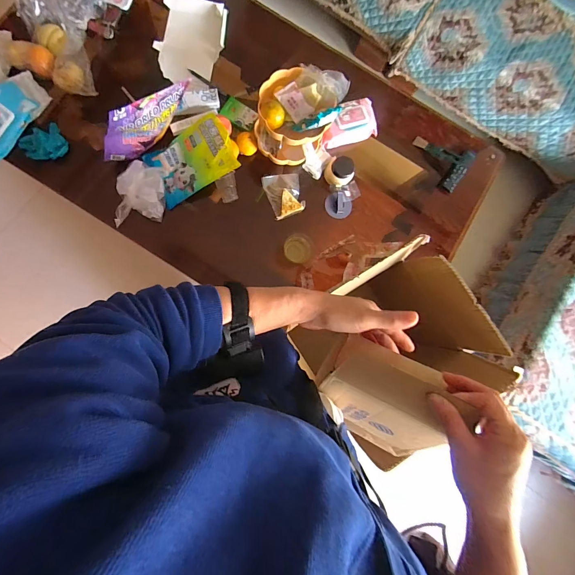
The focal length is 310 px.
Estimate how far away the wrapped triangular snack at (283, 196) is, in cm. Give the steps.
Edge pixels: (274, 175), (284, 219)
Physical span ≈ 14.4 cm
Span in pixels = sqrt((284 - 274)^2 + (219 - 175)^2) = 45 px
Depth = focal length * physical span / span in pixels = 310 * 14.4 / 45 = 99.2 cm
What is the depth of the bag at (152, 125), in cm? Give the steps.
Edge pixels: (104, 159), (189, 80)
Physical span ≈ 33.3 cm
Span in pixels = sqrt((189 - 104)^2 + (159 - 80)^2) = 116 px
Depth = focal length * physical span / span in pixels = 310 * 33.3 / 116 = 89.0 cm
